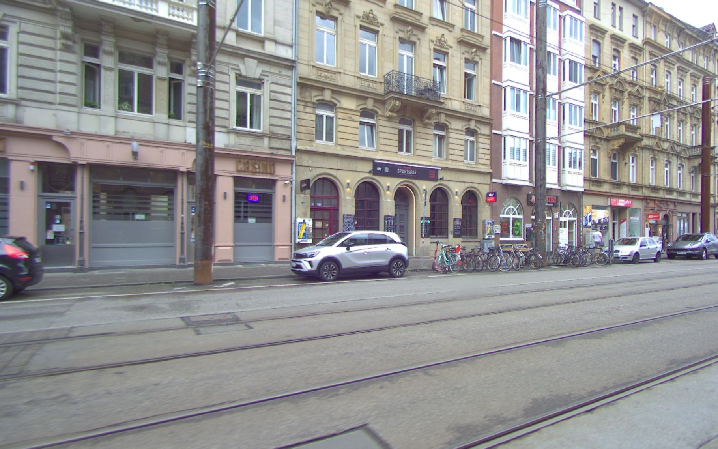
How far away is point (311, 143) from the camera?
1687 cm

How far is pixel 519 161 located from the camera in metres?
22.9

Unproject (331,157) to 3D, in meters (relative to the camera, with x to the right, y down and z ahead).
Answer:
(-1.22, -2.89, 17.43)

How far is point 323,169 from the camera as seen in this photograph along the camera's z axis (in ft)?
56.9

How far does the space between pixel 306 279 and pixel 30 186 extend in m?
9.38

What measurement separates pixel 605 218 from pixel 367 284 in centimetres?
2584

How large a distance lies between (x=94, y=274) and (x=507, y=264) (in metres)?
14.0

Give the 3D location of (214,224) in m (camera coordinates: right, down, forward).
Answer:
(-5.55, 0.00, 15.02)

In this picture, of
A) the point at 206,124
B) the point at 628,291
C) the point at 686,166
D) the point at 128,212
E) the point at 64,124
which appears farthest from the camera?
the point at 686,166

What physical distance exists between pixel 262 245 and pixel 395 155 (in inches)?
302

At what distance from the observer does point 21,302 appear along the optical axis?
7263 mm

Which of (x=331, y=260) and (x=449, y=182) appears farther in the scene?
(x=449, y=182)

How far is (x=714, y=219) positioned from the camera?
37273 mm

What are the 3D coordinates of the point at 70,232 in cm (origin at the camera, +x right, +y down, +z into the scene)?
(-954, 24, 1308)

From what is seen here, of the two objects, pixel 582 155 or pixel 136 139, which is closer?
pixel 136 139

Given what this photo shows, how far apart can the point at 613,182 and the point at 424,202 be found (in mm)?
18024

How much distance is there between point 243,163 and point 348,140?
4957 millimetres

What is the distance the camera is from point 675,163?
34245mm

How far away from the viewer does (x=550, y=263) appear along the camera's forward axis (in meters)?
15.7

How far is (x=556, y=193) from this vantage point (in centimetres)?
2150

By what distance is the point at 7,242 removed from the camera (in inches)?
344

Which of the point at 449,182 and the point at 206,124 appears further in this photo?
the point at 449,182

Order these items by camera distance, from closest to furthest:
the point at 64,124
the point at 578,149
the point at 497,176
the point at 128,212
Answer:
the point at 64,124, the point at 128,212, the point at 497,176, the point at 578,149
